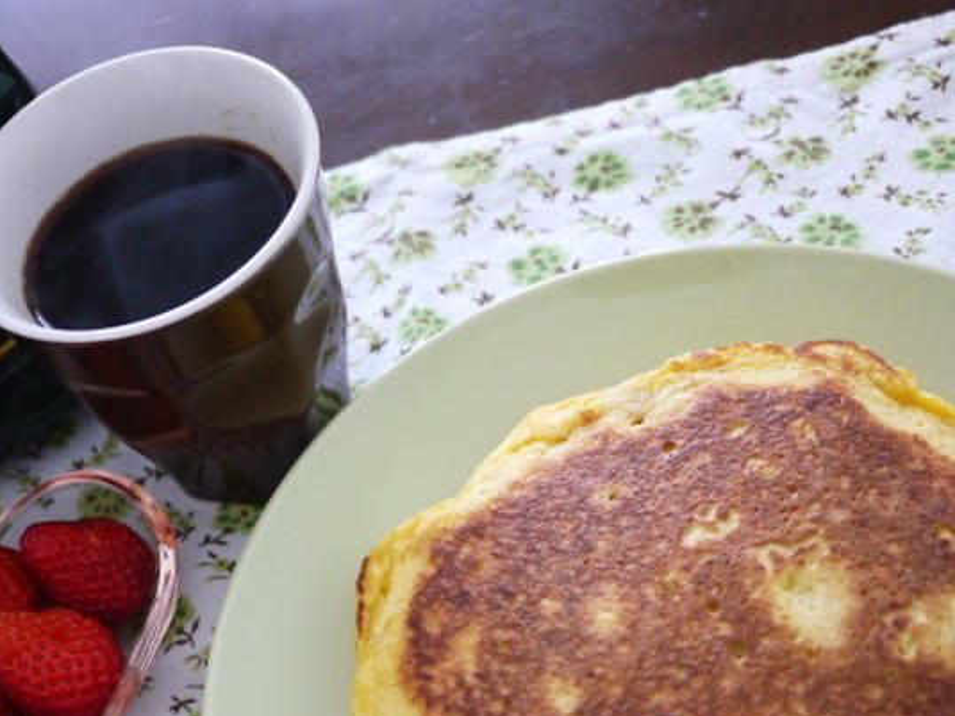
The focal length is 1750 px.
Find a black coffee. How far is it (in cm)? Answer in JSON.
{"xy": [154, 231], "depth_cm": 38.6}
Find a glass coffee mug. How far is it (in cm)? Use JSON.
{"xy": [209, 336], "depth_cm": 36.2}
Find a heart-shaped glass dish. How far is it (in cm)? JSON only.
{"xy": [115, 709], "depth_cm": 39.2}
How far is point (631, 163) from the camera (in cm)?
46.1
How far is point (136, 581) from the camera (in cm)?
40.5
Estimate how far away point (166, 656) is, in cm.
40.9
